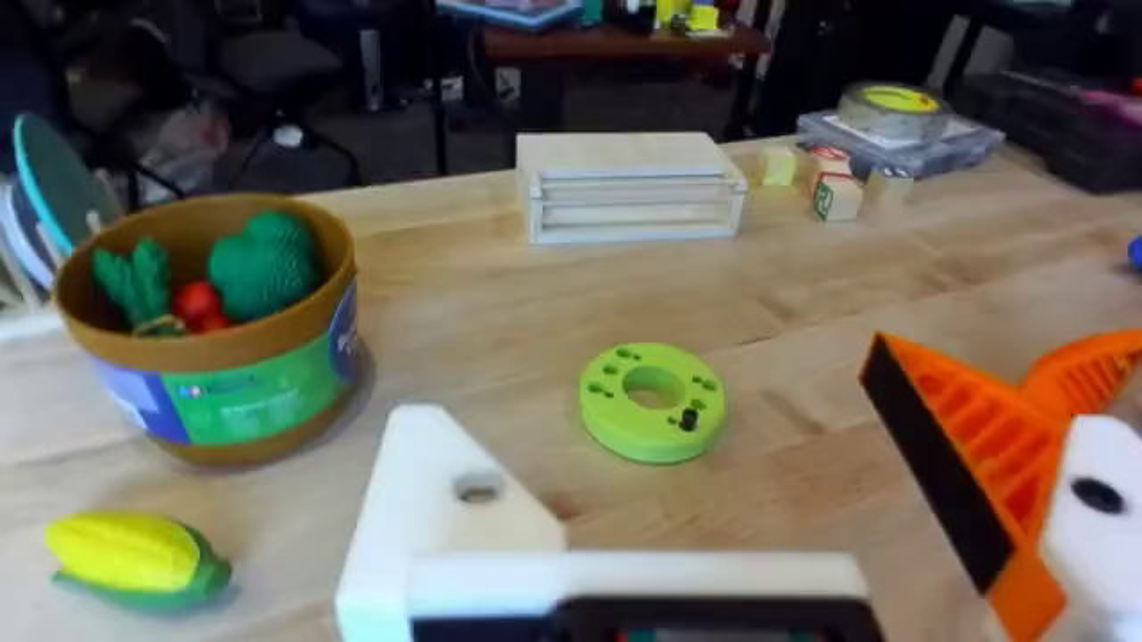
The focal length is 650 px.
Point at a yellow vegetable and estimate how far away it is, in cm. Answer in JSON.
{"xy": [132, 557], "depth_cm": 27.9}
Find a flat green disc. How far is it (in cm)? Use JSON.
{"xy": [652, 400], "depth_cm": 40.6}
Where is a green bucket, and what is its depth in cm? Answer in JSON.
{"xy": [213, 339], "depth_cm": 28.6}
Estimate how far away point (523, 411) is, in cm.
39.7
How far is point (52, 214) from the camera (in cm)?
38.6
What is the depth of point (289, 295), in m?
0.353
